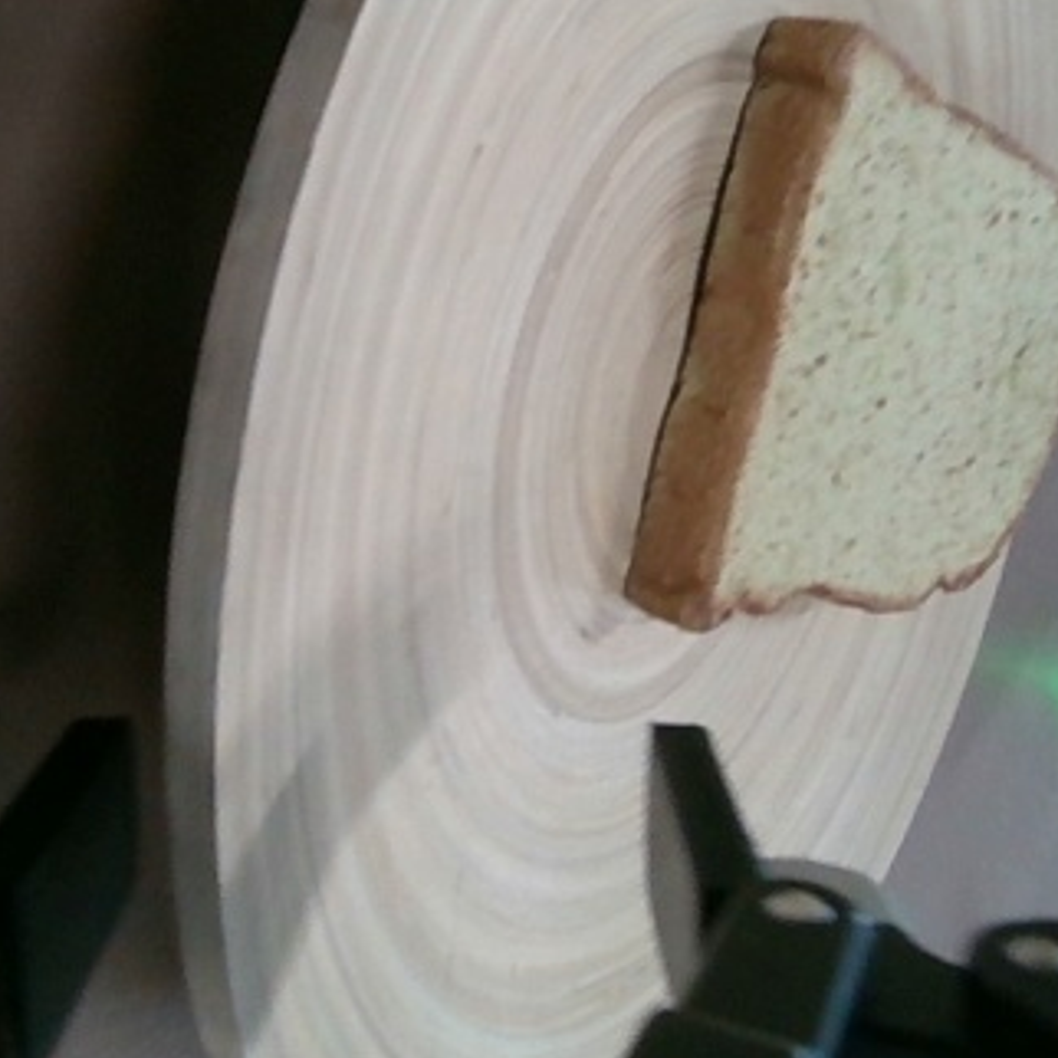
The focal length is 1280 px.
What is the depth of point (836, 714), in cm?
31.1
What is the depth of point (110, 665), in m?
0.162
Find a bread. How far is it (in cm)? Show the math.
Location: (885, 363)
Endpoints: (818, 601), (941, 100)
Apparent size = √((941 - 818)² + (601 - 100)²) = 516 px
Physical size ≈ 10.6 cm
Depth = focal length × physical size / apparent size = 1280 × 10.6 / 516 = 26.3 cm
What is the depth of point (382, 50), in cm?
12.8
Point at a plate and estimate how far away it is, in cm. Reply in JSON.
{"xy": [494, 399], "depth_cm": 19.5}
